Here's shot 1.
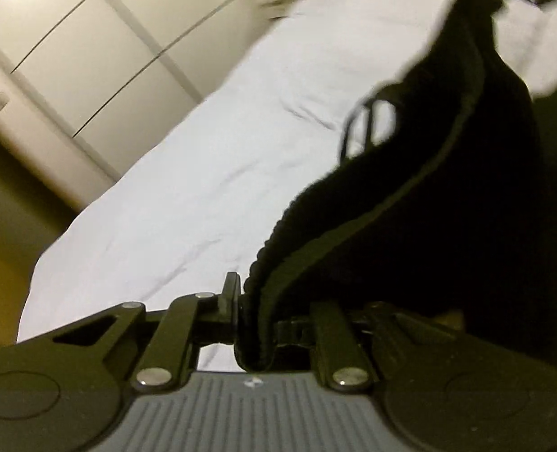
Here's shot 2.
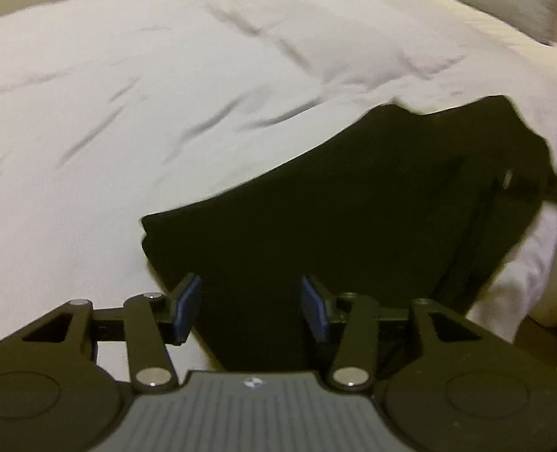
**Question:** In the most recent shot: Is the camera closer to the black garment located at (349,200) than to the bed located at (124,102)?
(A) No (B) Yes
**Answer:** (B) Yes

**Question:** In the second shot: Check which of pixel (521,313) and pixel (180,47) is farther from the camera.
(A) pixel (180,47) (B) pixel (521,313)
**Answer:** (A) pixel (180,47)

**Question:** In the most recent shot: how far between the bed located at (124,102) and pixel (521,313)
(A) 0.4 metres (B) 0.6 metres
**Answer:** (B) 0.6 metres

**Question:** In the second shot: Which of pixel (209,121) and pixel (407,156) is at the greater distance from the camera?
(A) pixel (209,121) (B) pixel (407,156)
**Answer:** (A) pixel (209,121)

